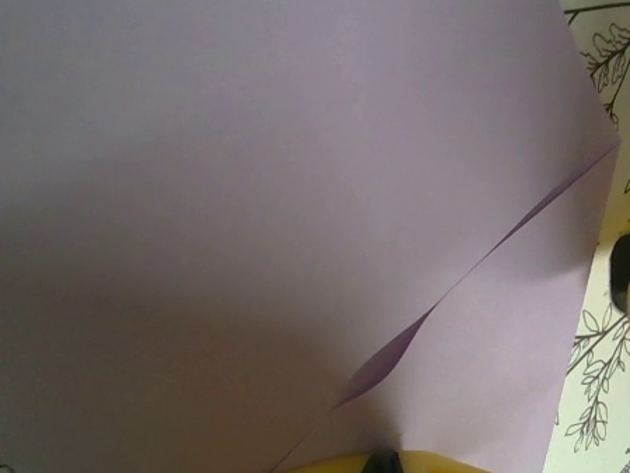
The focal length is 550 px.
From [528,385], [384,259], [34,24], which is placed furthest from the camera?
[528,385]

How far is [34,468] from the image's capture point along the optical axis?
6.6 cm

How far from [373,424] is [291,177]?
4.2 centimetres

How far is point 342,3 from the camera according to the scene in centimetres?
7.1

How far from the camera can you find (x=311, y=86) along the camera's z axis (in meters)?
0.071

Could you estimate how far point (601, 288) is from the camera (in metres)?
0.106

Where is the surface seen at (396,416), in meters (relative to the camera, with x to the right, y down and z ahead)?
(0.014, 0.030, 0.088)

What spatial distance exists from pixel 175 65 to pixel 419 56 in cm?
3.3

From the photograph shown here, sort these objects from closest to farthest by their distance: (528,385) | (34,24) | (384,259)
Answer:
(34,24), (384,259), (528,385)

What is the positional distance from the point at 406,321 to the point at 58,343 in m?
0.048

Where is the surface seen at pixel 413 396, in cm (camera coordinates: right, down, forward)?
(1.6, 2.7, 8.8)

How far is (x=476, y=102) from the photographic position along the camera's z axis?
0.083 metres

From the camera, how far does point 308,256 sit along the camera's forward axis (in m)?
0.076

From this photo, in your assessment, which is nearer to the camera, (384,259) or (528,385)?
(384,259)

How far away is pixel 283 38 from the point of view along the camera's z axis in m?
0.069

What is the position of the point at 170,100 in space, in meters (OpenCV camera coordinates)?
(-0.016, -0.015, 0.064)

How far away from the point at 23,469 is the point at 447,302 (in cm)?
6.3

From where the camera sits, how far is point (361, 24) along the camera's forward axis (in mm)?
73

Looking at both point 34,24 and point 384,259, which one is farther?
point 384,259

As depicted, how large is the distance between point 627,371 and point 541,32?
0.079 metres

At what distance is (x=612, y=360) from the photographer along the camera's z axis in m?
0.113

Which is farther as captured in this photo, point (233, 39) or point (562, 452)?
point (562, 452)

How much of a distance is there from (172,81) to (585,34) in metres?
0.069
